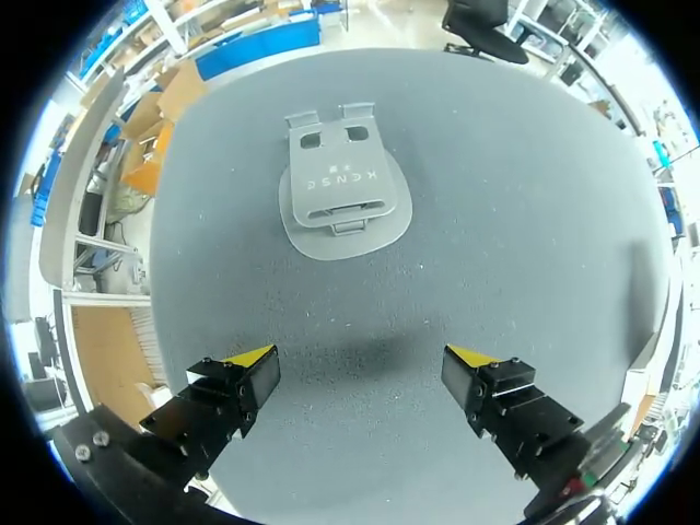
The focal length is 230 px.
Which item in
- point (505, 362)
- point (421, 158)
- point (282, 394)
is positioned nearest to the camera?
point (505, 362)

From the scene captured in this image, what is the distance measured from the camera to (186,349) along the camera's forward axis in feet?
0.436

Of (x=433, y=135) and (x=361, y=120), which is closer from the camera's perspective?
(x=361, y=120)

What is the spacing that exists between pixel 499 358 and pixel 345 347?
0.363ft

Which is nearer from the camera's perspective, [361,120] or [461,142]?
[361,120]

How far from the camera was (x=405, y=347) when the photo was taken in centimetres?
13.7

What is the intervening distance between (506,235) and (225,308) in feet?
0.686

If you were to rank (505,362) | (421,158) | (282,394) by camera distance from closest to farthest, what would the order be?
(505,362) < (282,394) < (421,158)

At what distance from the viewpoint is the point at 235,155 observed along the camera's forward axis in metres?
0.152

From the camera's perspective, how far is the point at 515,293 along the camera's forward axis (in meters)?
0.141

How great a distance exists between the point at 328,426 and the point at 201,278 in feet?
0.452

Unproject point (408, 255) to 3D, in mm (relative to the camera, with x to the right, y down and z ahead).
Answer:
(30, -10, 144)

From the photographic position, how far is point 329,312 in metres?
0.139

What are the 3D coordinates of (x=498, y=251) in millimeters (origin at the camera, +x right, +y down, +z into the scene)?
(99, -14, 145)

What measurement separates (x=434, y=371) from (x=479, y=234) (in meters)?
0.099

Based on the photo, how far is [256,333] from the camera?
0.447 ft

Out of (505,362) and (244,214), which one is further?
(244,214)

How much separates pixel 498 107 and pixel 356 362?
0.898ft

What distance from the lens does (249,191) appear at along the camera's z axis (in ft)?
0.485

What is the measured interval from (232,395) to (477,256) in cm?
15.8

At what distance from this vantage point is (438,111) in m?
0.160

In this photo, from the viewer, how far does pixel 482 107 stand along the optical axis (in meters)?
0.163

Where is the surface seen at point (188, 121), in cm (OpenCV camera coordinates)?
(-18.9, -16.4, 15.9)
